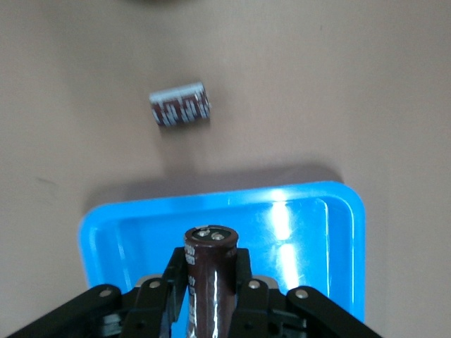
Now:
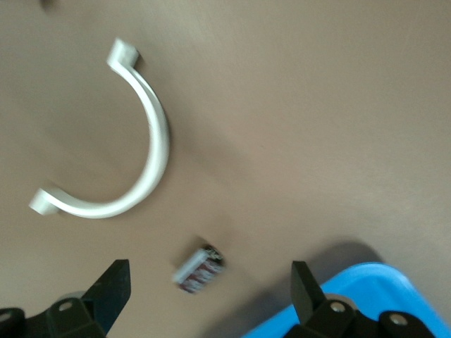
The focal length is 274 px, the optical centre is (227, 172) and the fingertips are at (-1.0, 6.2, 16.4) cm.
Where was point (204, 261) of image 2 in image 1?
[197, 94]
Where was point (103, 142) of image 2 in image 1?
out of view
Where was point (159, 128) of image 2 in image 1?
out of view
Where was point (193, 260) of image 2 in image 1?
[187, 88]
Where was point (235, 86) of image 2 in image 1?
out of view
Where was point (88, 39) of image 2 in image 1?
out of view
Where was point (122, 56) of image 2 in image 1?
out of view
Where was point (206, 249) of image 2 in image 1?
[203, 87]
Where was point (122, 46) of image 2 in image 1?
out of view
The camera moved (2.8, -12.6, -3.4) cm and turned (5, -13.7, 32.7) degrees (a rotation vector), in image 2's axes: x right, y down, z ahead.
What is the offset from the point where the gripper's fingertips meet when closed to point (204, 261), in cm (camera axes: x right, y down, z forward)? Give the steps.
In image 1: (197, 94)
Lens distortion: small
Corrected for the turn = (197, 94) rotated by (-5, 13.7, -32.7) degrees = (230, 129)
Disparity in y = 129 - 261 = -132 px
Pixels from centre = 129 - 172 = -43 px
Depth = (focal length * move down - pixels from centre * move ahead) / disparity = (274 * (-12.6) - (-43) * (-3.4)) / (-132) = (-3452.4 - 146.2) / (-132) = -3598.6 / (-132) = 27.3 cm
Right of the camera ~ -2.4 cm
Down from the camera ~ 9.0 cm
From the fingertips = (right, down, depth) - fingertips = (-2.4, 9.0, 27.3) - (-1.0, 6.2, 16.4) = (-1.4, 2.8, 10.9) cm
Would the fingertips close on that exact spot? no
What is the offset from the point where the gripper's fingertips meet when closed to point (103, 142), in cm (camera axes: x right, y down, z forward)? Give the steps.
In image 1: out of view, so can't triangulate
Estimated depth ~ 29.0 cm
Right of the camera ~ -13.3 cm
Down from the camera ~ -3.1 cm
From the fingertips = (right, down, depth) - fingertips = (-13.3, -3.1, 29.0) - (-1.0, 6.2, 16.4) = (-12.3, -9.3, 12.6) cm
Would the fingertips close on that exact spot? no
